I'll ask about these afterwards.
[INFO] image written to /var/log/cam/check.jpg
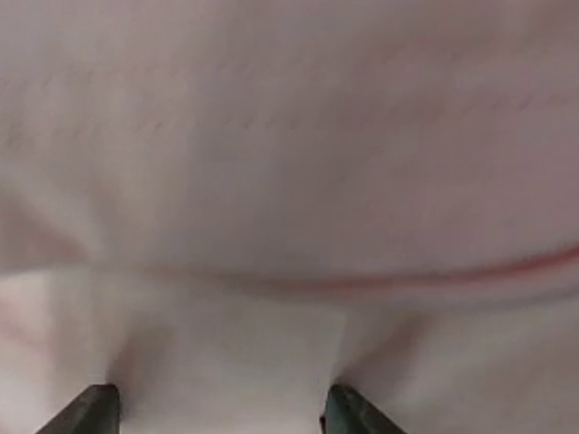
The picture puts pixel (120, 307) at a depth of 14.2 cm.
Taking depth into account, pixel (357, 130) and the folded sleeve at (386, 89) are 0.6 cm apart.
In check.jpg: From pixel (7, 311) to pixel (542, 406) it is 9.6 cm.
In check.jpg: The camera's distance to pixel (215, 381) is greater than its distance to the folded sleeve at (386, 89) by 3.7 cm.
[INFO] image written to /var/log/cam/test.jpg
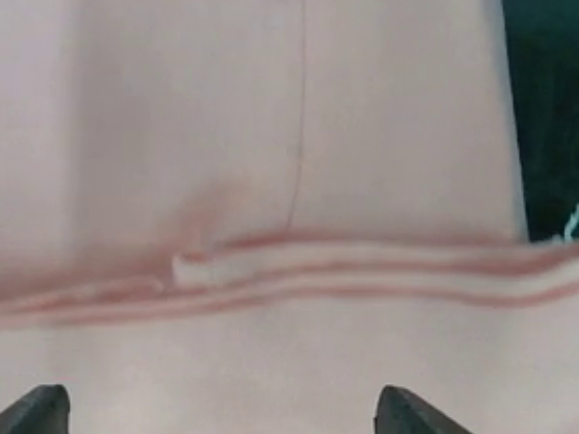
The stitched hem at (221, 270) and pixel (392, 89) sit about 6.8 cm from each other.
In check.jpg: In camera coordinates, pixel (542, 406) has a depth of 13.6 cm.
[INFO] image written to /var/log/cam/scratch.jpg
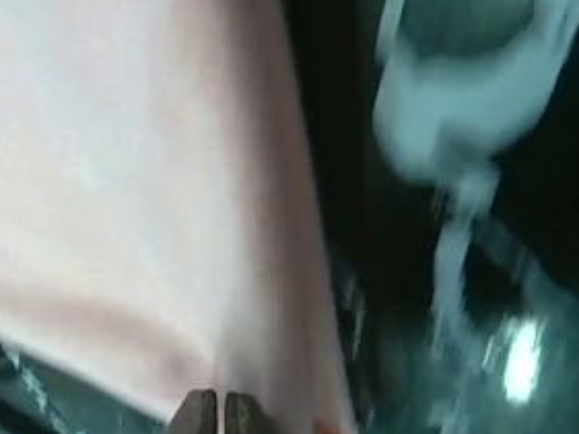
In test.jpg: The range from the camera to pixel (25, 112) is 23.9 cm.
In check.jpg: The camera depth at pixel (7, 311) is 14.5 cm.
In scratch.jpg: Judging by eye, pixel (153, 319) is 14.5 cm from the camera.
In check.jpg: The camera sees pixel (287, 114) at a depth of 11.0 cm.
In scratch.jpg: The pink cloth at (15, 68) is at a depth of 12.4 cm.
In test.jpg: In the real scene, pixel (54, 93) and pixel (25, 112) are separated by 1.0 cm, point to point.
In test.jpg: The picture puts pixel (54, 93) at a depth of 23.9 cm.
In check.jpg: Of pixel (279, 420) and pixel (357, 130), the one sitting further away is pixel (279, 420).
